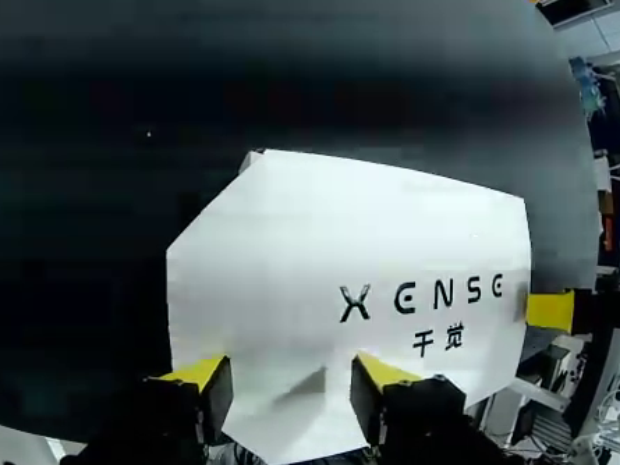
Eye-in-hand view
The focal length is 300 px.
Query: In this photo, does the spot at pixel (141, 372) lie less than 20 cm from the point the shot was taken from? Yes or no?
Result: yes
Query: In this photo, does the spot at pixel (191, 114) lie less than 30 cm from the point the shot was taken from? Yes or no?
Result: yes
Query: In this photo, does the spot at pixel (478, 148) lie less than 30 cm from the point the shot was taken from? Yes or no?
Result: yes
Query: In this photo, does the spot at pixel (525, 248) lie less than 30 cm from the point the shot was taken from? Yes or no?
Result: yes
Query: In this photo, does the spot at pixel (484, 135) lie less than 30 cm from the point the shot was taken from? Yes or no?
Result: yes
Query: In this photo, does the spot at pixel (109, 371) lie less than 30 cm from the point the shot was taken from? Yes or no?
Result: yes
